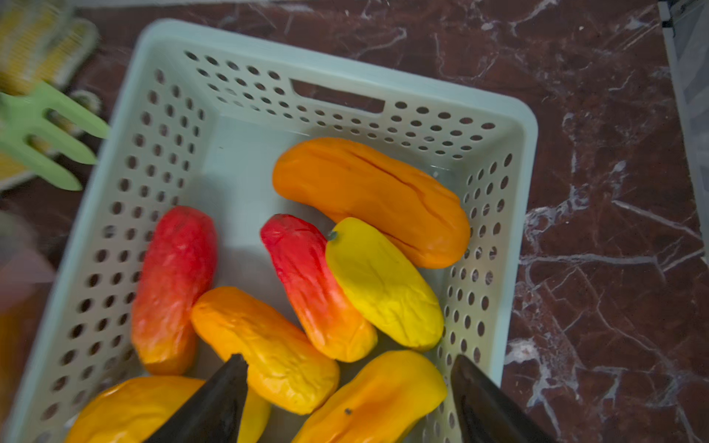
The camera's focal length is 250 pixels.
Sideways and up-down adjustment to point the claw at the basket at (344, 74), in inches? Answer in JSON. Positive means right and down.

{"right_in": -0.1, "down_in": -3.8}

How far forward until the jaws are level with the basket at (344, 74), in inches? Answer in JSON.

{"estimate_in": 4.7}

